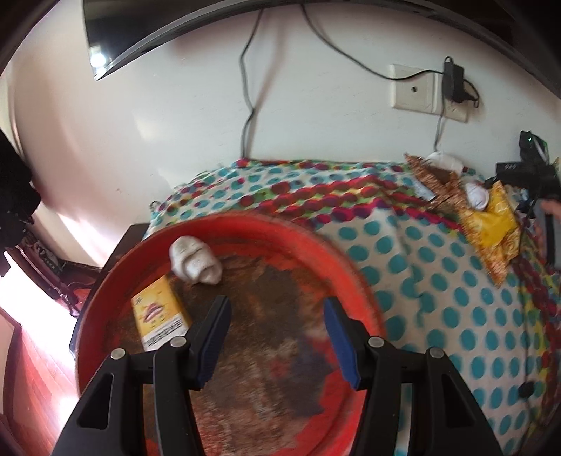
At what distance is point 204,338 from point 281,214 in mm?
244

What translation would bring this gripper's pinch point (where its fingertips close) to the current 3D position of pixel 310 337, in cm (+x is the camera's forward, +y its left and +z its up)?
(5.0, -3.0, -5.2)

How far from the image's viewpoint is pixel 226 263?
256 millimetres

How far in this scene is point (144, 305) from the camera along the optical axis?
7.52 inches

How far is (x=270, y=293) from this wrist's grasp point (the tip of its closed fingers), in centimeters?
9.1

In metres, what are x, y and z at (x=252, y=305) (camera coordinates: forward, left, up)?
(0.212, 0.025, -0.065)

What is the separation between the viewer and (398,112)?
0.293m

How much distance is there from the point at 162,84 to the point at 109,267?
1.709ft

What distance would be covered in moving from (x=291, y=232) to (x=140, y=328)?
191mm

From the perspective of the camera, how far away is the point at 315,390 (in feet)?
0.475

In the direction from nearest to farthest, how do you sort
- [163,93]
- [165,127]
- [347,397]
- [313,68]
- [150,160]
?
[347,397], [313,68], [163,93], [165,127], [150,160]

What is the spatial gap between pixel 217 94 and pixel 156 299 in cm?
35.9

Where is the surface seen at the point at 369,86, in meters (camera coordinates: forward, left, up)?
(0.272, -0.158, 0.265)

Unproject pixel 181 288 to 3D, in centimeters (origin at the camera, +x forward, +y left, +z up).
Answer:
(23.8, 11.5, -5.6)

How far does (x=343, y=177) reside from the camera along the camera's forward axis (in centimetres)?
34.8

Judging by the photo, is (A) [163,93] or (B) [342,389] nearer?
(B) [342,389]

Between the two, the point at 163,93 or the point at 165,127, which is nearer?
the point at 163,93

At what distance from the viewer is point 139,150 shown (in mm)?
426

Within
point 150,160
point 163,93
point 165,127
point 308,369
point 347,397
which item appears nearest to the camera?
point 347,397

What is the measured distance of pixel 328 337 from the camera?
177 mm

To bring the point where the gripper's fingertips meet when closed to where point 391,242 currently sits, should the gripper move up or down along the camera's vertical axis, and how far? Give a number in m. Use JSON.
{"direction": "up", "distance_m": 0.034}

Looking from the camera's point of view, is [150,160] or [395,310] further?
[150,160]

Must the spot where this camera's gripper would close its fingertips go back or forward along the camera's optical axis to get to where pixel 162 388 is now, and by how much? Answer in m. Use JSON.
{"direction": "back", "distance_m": 0.085}

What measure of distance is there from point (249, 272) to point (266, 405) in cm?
14.4

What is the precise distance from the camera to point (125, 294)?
0.779 feet

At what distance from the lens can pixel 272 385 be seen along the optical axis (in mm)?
154

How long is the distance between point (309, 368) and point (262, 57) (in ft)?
1.426
